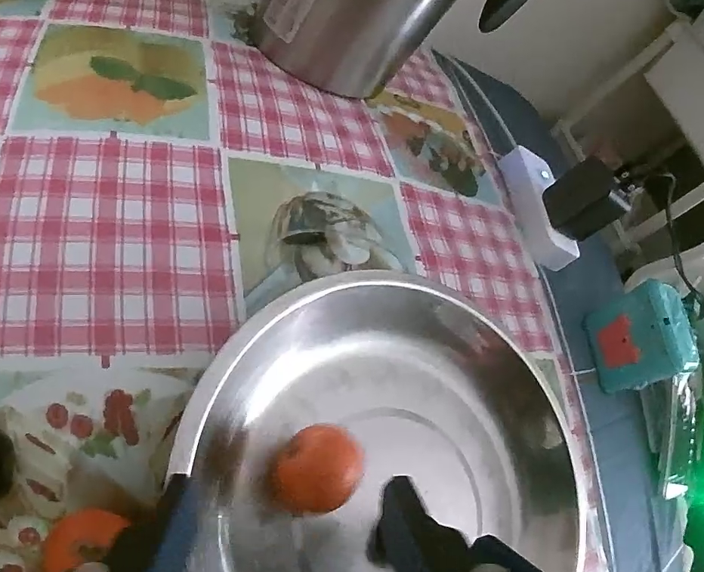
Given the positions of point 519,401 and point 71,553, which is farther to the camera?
point 519,401

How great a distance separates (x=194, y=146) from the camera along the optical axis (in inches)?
9.52

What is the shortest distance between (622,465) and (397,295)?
0.914 feet

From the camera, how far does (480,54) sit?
523 millimetres

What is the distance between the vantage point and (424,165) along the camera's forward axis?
0.35 meters

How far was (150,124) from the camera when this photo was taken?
0.766 ft

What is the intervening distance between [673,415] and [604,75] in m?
0.47

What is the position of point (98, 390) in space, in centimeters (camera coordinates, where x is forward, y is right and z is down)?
(15.9, -9.9, 3.9)

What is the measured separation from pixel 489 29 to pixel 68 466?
1.095 feet

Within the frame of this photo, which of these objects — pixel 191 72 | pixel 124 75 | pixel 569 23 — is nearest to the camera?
pixel 124 75

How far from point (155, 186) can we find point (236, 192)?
0.04 metres

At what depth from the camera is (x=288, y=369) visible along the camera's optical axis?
201 millimetres

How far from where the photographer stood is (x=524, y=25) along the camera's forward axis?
1.592 ft

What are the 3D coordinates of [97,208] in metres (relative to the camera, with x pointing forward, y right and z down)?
(0.195, -0.118, -0.041)

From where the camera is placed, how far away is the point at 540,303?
0.35 m

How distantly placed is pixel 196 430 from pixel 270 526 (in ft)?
0.20

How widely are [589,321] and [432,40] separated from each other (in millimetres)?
357

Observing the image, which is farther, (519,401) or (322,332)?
(519,401)

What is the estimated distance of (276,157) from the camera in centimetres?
26.9

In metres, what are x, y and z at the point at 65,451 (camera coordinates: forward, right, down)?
(0.141, -0.107, 0.060)

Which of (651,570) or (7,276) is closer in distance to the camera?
(7,276)

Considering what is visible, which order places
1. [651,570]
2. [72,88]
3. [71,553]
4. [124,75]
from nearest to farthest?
[71,553] → [72,88] → [124,75] → [651,570]

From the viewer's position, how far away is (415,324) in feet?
0.79
